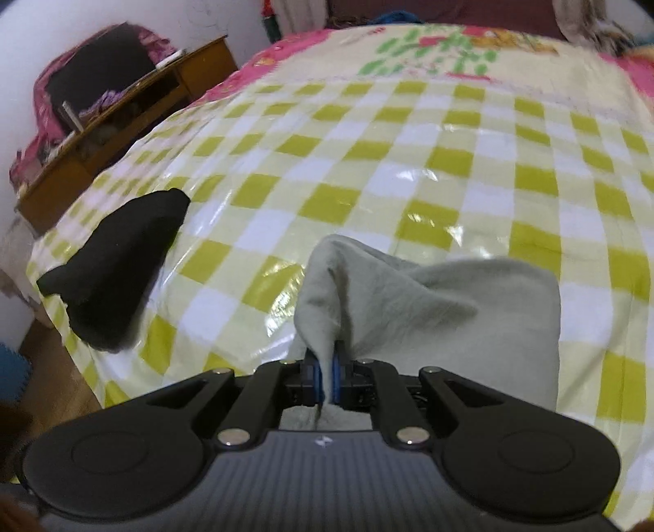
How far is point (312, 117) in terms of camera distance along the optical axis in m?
0.469

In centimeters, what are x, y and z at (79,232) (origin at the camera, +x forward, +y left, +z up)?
(54.9, 57.6, 10.2)

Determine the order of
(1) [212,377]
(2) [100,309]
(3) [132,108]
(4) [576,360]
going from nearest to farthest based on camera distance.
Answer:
(1) [212,377]
(4) [576,360]
(2) [100,309]
(3) [132,108]

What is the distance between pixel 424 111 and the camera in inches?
15.92

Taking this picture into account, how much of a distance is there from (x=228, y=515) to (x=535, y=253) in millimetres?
287

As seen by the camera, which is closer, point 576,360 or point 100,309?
point 576,360

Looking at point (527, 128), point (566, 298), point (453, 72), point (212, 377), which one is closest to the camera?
point (212, 377)

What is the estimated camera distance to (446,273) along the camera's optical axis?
19.1 centimetres

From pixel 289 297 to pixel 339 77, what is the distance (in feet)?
1.832

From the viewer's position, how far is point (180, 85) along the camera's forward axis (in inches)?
45.82

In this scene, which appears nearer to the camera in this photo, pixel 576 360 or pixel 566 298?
pixel 576 360

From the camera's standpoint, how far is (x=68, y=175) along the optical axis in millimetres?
889

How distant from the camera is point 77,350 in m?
0.330

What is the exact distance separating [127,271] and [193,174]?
241 millimetres

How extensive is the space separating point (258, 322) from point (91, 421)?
21.6cm

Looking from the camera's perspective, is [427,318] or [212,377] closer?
[212,377]

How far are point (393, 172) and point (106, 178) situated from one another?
0.788 m

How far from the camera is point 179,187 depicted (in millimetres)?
470

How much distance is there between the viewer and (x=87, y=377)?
0.973 feet

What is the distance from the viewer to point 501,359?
152mm

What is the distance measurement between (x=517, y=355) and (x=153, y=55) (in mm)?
2044

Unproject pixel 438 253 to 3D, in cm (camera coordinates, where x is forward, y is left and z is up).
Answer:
(25.3, -10.3, 1.9)

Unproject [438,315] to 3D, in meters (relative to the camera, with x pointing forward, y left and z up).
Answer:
(0.175, -0.072, -0.024)
